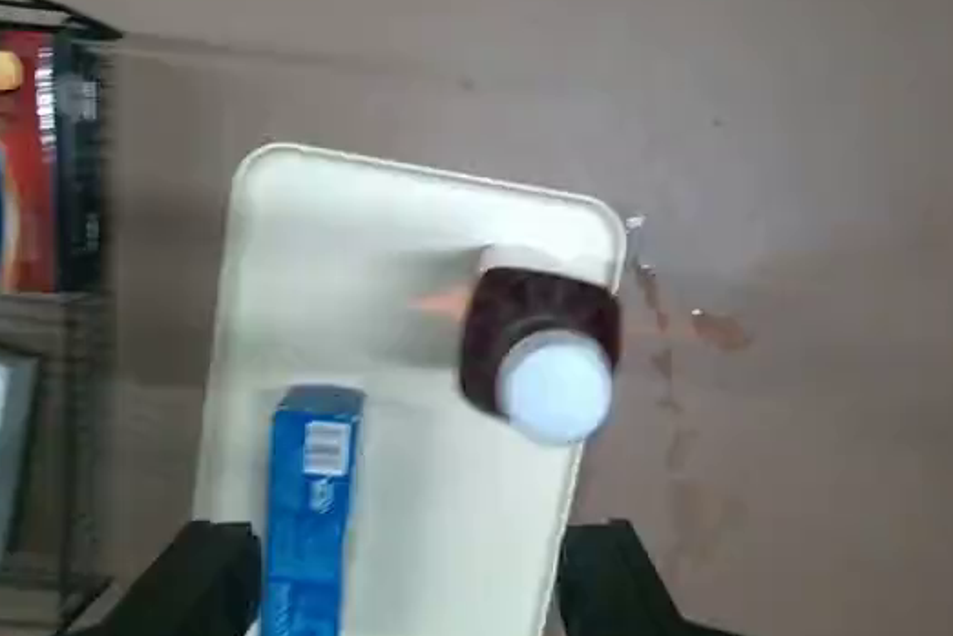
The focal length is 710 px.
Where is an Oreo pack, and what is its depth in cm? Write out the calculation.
Pixel: (309, 519)
Opposite edges: (265, 519), (347, 527)
Size in the image = sqrt((347 - 265)^2 + (527 - 519)^2) = 82 px
Physical size ≈ 5.3 cm
Depth = focal length * physical size / size in the image = 710 * 5.3 / 82 = 45.9 cm
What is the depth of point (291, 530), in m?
0.455
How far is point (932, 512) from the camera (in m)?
0.515
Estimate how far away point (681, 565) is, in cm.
52.4
